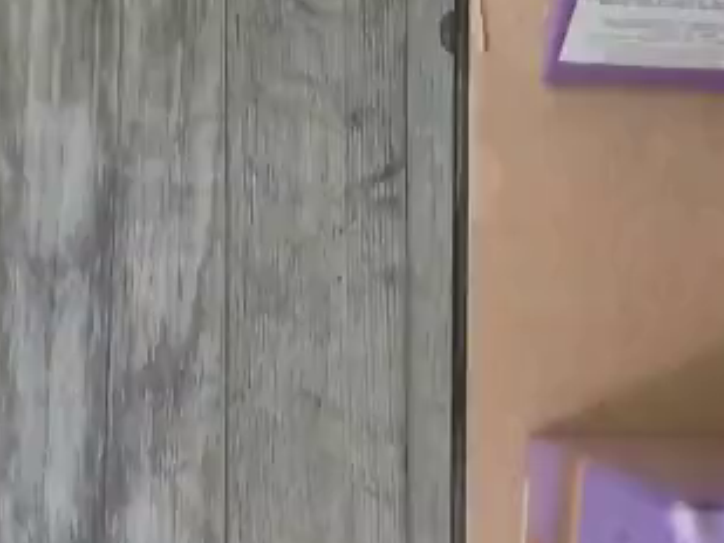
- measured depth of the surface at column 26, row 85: 15.1 inches
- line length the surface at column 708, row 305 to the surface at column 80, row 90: 7.0 inches
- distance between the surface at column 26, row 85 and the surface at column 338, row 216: 3.4 inches
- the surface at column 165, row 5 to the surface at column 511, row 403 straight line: 6.0 inches
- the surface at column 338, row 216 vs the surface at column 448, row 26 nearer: the surface at column 448, row 26
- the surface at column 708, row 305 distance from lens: 11.8 inches
